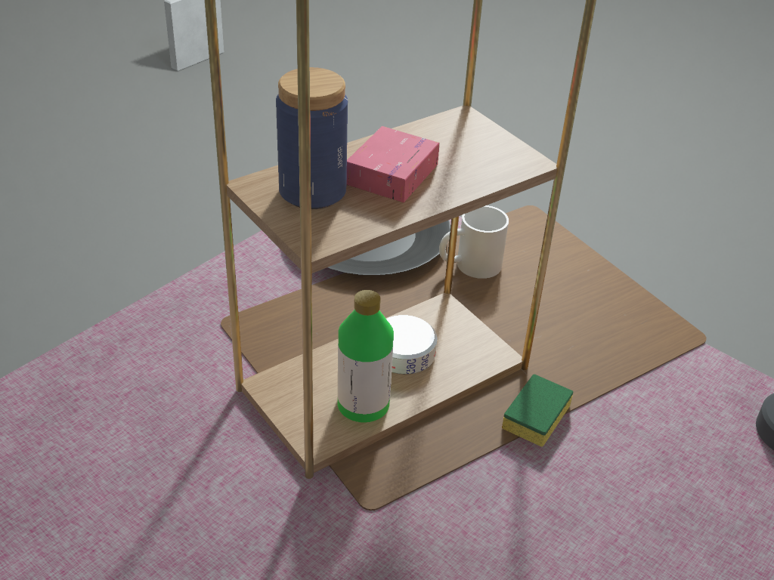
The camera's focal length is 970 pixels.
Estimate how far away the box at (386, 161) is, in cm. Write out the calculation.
Physical span ≈ 8.3 cm
Opposite edges: (354, 152), (428, 174)
Apparent span = √((428 − 354)² + (174 − 152)²) = 77 px
Distance = focal length × physical span ÷ apparent span = 970 × 8.3 ÷ 77 = 104.6 cm
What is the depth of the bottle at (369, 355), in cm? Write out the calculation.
Physical span ≈ 6.4 cm
Opposite edges: (337, 355), (392, 356)
Apparent span = √((392 − 337)² + (356 − 355)²) = 55 px
Distance = focal length × physical span ÷ apparent span = 970 × 6.4 ÷ 55 = 112.9 cm
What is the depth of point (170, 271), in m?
2.459
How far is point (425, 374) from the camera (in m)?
1.259
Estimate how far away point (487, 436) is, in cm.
119.9
